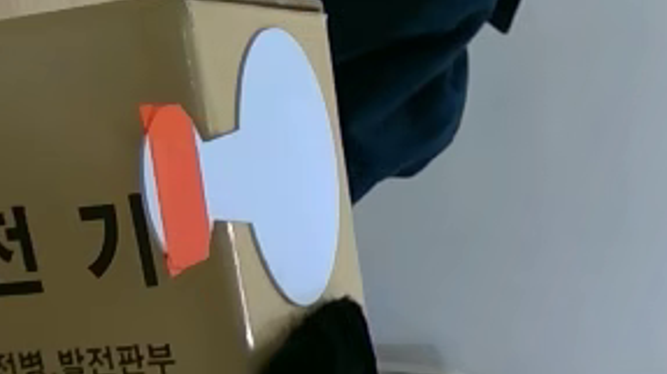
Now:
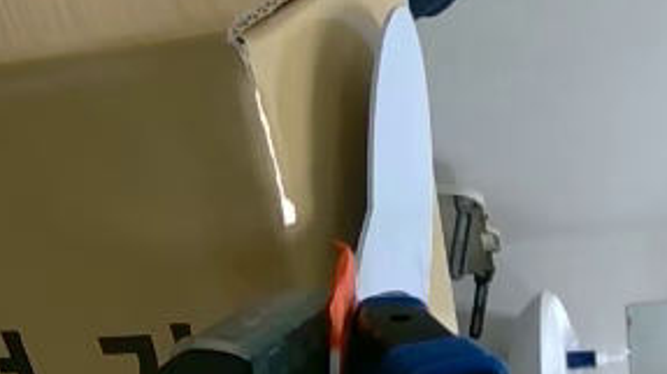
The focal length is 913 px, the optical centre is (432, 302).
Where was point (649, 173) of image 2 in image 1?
[630, 361]
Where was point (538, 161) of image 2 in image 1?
[522, 347]
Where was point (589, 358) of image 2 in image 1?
out of view
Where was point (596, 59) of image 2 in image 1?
[574, 248]
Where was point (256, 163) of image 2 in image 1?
[193, 76]
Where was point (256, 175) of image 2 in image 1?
[193, 84]
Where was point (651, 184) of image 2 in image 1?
[632, 373]
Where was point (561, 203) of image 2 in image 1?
out of view
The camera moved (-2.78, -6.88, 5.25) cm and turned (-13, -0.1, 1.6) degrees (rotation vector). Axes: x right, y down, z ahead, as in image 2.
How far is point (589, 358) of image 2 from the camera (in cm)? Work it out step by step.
Same point in image 1: out of view, so can't triangulate
Depth by eye: about 252.7 cm
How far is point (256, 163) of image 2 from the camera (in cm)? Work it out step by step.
Same point in image 1: (193, 76)
Lens distortion: small
Without the rotation = (193, 76) rotated by (13, 0.1, -1.6) degrees = (164, -153)
Parallax in y = -153 - 163 = -316 px
Pixels from centre = -153 - 302 = -455 px
Depth = (focal length * move down - pixels from centre * move ahead) / parallax = (913 * (-6.88) - (-455) * 5.25) / (-316) = (-6281.44 - (-2388.75)) / (-316) = -3892.69 / (-316) = 12.3 cm
